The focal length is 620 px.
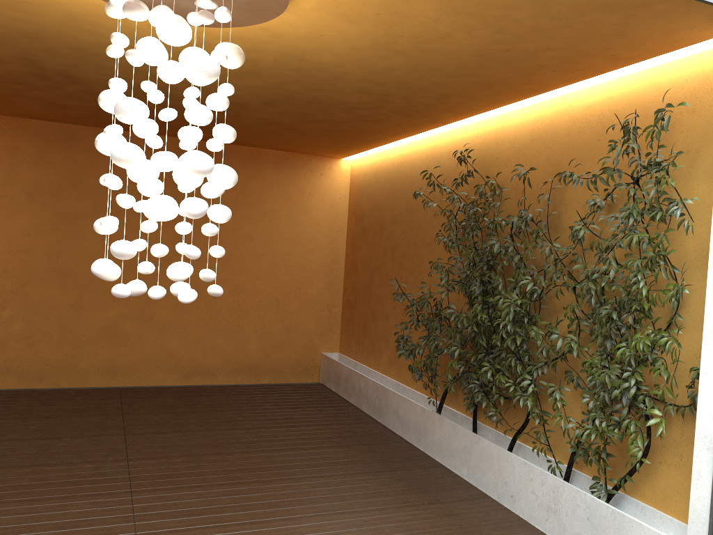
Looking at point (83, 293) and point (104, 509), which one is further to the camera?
point (83, 293)

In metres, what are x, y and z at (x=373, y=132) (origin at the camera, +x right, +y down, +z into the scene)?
(0.17, -1.38, 6.29)

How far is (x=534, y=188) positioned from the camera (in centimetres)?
471

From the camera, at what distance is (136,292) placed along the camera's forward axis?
3.03 m

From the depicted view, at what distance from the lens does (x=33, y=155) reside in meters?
6.85

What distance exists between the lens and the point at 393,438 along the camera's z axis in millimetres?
5908

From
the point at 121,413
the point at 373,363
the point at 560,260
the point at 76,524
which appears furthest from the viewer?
the point at 373,363

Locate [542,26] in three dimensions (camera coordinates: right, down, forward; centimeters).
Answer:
(97, -126, 323)

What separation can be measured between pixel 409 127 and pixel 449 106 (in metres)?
0.95

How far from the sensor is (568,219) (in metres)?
4.35

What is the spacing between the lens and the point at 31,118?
268 inches

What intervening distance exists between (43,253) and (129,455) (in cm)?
307

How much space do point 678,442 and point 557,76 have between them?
2.36 metres

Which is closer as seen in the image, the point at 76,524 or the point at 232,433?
the point at 76,524

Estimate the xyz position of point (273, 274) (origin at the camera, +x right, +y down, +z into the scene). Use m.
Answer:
(-1.07, 0.09, 7.94)

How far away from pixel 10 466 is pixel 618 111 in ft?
16.3

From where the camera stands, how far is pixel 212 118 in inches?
104

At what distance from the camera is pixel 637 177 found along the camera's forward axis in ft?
11.4

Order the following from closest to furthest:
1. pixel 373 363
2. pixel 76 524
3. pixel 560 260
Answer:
pixel 76 524
pixel 560 260
pixel 373 363

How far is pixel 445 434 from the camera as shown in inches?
206

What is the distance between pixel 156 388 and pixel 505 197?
468 centimetres

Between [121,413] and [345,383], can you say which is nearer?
[121,413]

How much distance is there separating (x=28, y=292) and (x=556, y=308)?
5661mm
